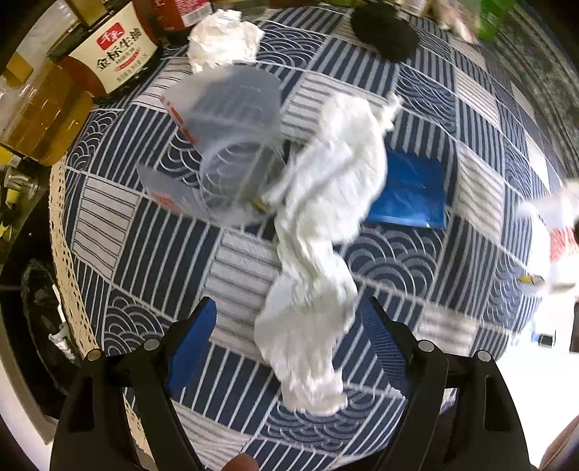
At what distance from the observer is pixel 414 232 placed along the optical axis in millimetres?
140

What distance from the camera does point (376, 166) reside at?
9.1 centimetres

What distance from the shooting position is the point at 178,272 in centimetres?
13.6

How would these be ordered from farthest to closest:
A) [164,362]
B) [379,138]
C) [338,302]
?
1. [338,302]
2. [379,138]
3. [164,362]

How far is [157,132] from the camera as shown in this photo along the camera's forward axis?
14.3cm

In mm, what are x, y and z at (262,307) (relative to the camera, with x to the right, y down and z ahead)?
(-18, 41, 135)

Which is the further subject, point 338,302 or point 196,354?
point 338,302

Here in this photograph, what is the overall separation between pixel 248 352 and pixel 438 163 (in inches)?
7.17

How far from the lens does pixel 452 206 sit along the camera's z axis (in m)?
0.142

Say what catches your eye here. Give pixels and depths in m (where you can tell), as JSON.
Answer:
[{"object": "blue packet", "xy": [413, 188], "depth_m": 0.122}, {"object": "clear plastic cup", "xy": [232, 152]}, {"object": "long white tissue", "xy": [318, 254], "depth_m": 0.113}, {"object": "soy sauce bottle", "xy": [112, 51]}]

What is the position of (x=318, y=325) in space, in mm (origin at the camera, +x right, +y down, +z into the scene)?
(15, 44, 113)

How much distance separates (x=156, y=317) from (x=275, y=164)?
136mm

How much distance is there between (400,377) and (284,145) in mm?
147

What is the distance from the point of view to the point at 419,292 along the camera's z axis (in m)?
0.137

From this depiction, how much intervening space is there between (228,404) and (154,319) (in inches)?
3.25

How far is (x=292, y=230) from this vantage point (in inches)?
4.39

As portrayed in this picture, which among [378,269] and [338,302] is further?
[378,269]

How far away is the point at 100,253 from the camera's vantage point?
0.135 metres
